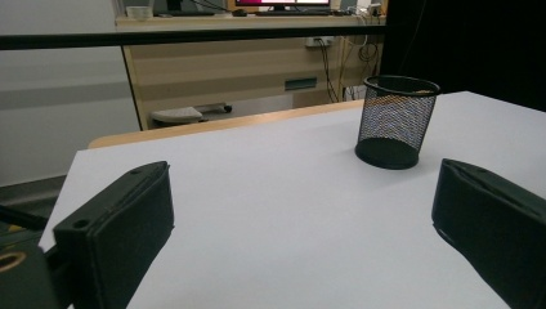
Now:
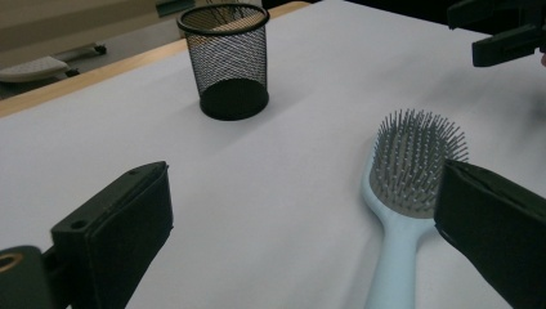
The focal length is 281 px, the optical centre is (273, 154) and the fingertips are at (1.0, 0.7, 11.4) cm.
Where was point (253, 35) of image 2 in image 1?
[425, 101]
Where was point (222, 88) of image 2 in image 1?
[378, 142]
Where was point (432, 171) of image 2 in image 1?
out of view
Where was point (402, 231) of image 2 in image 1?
out of view
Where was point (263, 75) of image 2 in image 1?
[418, 141]
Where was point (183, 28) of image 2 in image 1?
[370, 87]
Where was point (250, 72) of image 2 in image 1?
[406, 136]
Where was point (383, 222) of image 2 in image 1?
out of view
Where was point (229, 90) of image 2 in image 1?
[385, 145]
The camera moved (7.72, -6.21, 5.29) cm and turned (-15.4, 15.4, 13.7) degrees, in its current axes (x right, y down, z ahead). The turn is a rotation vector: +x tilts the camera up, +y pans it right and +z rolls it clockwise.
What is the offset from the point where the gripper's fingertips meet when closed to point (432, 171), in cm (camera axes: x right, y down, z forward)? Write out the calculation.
Match in image 1: out of view, so can't triangulate
Depth ≈ 19.6 cm
Right of the camera = (x - centre x) * depth / focal length = (432 - 273) * 19.6 / 281 = 11.1 cm
Down from the camera = (y - centre y) * depth / focal length = (171 - 154) * 19.6 / 281 = 1.2 cm
Offset = (right, down, depth) - fingertips = (11.1, 1.2, 19.6) - (1.0, 0.7, 11.4) = (10.1, 0.5, 8.2) cm
Between the fingers? no
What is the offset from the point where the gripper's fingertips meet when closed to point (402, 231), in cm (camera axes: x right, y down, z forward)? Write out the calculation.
Match in image 1: out of view, so can't triangulate
Depth ≈ 18.8 cm
Right of the camera = (x - centre x) * depth / focal length = (402 - 273) * 18.8 / 281 = 8.6 cm
Down from the camera = (y - centre y) * depth / focal length = (231 - 154) * 18.8 / 281 = 5.2 cm
Offset = (right, down, depth) - fingertips = (8.6, 5.2, 18.8) - (1.0, 0.7, 11.4) = (7.6, 4.5, 7.4) cm
Between the fingers? no
